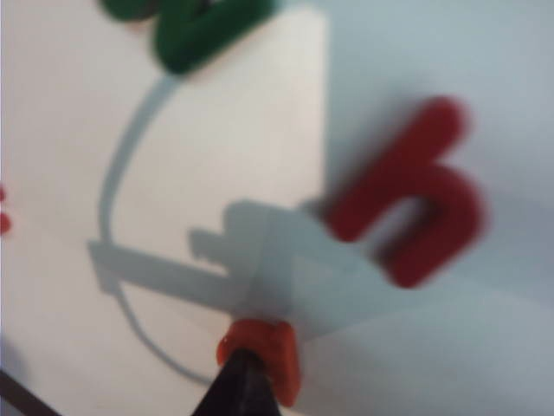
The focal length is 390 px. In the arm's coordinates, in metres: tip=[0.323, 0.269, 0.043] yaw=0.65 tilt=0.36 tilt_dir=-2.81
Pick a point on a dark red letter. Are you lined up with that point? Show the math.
Dark red letter: pixel (405, 181)
Going straight down, the gripper lands at: (256, 341)
Gap right in the image ≈ 0.030 m
Gap up in the image ≈ 0.051 m
Image right, in the arm's axes = (cos(yaw), sin(yaw)) = (cos(0.65), sin(0.65)) = (0.796, 0.605)
Image up, in the arm's axes = (-sin(yaw), cos(yaw)) = (-0.605, 0.796)
Move = gap right · image right + gap up · image up = 0.030 · (0.796, 0.605) + 0.051 · (-0.605, 0.796) = (-0.007, 0.059) m
New position = tip + move = (0.323, 0.269) + (-0.007, 0.059) = (0.316, 0.328) m
Distance to move = √((-0.007)² + 0.059²) = 0.059 m
Lined up (within 0.02 m)? 0.059 ≥ 0.02, so no
